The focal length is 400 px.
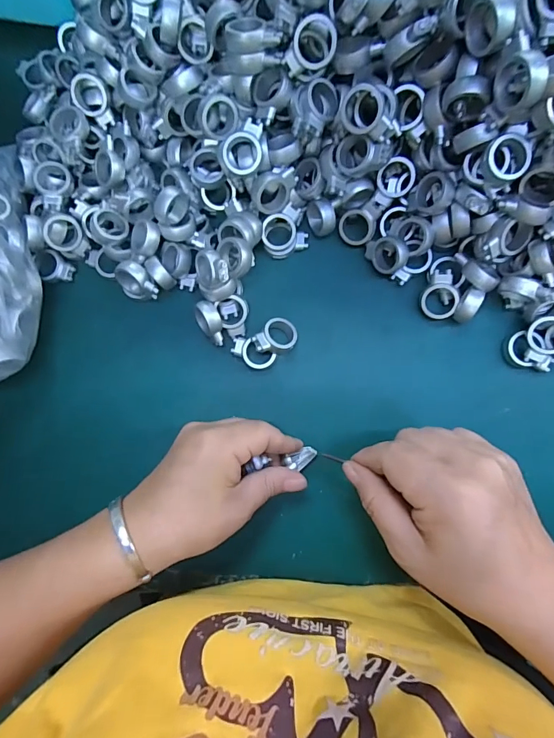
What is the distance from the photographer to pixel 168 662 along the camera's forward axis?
171 millimetres

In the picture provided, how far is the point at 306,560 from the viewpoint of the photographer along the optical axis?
0.291m

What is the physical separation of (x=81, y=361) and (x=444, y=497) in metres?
0.272

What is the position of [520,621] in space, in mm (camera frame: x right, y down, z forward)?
(112, 116, 186)

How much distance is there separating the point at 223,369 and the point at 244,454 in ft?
0.276

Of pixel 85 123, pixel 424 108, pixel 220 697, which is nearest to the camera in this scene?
pixel 220 697

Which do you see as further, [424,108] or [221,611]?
[424,108]

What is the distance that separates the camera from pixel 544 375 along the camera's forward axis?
0.290m

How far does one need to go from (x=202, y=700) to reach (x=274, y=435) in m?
0.141

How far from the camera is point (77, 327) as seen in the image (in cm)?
31.7

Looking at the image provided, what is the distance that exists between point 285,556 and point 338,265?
0.719ft

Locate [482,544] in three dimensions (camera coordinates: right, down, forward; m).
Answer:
(0.092, 0.079, 0.181)

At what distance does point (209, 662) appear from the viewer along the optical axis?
0.174 metres

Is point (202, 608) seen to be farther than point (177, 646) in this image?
Yes

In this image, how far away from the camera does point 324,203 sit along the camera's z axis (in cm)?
29.0

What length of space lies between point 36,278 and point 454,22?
310 mm

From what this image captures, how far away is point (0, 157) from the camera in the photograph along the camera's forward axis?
0.309 metres

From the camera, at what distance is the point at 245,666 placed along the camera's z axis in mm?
176

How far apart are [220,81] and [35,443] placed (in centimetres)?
29.2

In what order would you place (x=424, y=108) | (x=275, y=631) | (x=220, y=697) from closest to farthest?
(x=220, y=697) → (x=275, y=631) → (x=424, y=108)

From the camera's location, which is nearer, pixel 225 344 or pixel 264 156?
pixel 264 156

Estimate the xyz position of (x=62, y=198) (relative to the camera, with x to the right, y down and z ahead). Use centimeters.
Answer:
(-15.8, -12.6, 29.6)

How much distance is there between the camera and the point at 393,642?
0.203 metres
